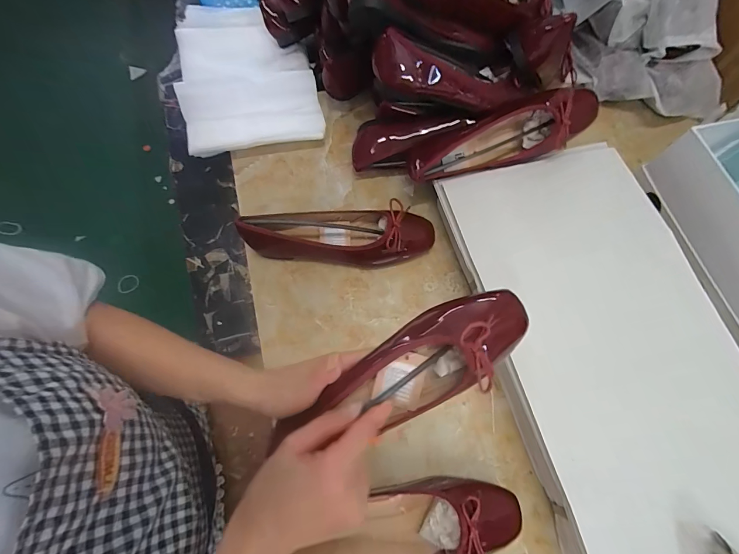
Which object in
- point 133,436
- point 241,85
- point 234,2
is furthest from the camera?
point 234,2

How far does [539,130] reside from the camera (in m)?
0.473

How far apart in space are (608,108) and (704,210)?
23.3 centimetres

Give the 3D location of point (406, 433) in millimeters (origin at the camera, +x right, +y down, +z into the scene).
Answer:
(44, 187, 424)

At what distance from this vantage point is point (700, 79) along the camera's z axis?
22.37 inches

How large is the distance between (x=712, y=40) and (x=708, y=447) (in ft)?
1.829

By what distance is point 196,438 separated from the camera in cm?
39.6

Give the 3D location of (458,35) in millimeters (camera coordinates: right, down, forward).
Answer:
(112, -306, 450)

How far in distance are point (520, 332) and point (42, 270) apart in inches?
16.31

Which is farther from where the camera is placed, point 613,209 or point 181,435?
point 613,209

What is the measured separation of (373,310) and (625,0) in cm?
59.4

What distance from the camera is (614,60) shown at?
58.6cm

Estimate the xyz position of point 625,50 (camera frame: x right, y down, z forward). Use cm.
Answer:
(42.1, -37.2, 58.3)

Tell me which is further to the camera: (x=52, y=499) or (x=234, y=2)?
(x=234, y=2)

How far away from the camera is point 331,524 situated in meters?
0.246

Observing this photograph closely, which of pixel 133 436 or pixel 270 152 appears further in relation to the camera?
pixel 270 152

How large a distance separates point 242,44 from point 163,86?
0.529 ft

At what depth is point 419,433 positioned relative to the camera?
0.426 meters

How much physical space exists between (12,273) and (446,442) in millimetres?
450

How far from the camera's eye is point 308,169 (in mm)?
556

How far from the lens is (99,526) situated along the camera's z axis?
0.734 feet

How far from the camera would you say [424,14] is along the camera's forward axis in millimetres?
422

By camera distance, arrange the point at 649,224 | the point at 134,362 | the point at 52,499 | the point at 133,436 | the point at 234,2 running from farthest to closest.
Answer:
the point at 234,2, the point at 649,224, the point at 134,362, the point at 133,436, the point at 52,499
